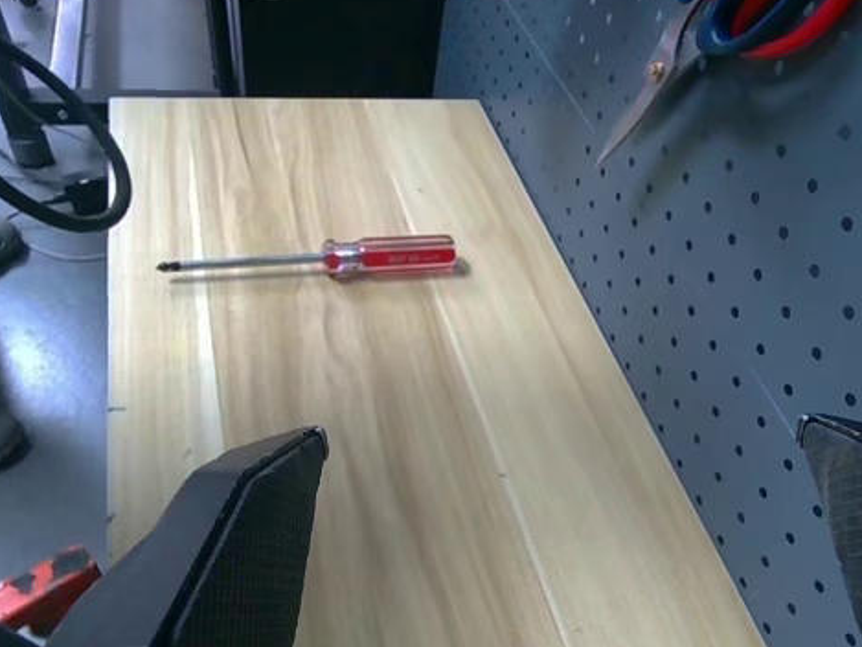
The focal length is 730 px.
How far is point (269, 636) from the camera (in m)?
0.080
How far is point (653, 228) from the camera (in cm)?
39.4
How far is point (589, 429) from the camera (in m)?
0.415
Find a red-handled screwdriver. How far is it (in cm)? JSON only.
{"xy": [425, 254], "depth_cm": 46.7}
